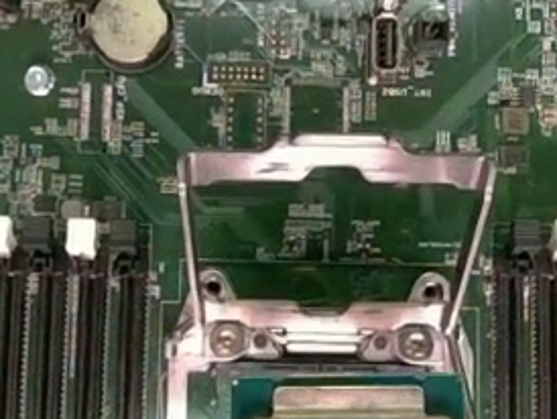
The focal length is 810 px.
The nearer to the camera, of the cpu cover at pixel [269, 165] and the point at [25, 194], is the cpu cover at pixel [269, 165].
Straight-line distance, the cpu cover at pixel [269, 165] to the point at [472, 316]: 78 mm.
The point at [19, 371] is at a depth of 203 mm.
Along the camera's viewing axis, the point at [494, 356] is 203 mm out.
